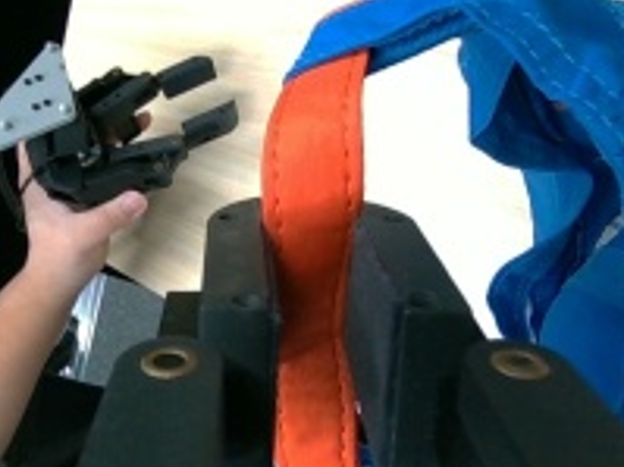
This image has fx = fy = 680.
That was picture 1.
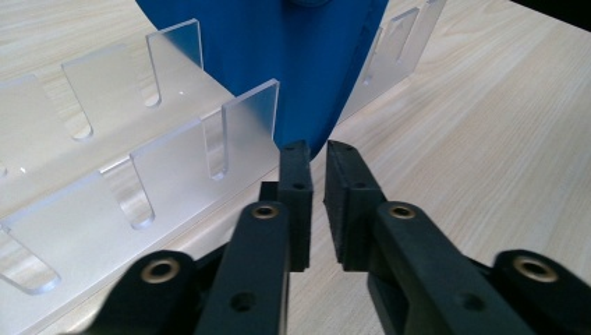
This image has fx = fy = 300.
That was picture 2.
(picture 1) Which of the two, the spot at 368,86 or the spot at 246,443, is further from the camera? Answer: spot at 368,86
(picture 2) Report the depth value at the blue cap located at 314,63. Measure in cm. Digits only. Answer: 13.7
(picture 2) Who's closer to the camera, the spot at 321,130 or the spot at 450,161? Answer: spot at 321,130
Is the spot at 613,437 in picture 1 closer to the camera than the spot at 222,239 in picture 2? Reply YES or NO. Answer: YES.
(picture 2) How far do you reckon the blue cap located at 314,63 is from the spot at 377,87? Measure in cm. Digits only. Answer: 10.0
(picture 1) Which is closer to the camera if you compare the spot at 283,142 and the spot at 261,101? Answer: spot at 283,142
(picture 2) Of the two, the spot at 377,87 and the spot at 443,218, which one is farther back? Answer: spot at 377,87
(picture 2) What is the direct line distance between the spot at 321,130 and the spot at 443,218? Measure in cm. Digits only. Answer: 9.5
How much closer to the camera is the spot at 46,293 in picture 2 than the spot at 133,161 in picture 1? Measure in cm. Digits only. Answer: 29.4
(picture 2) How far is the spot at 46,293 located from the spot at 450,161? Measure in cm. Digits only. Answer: 23.6
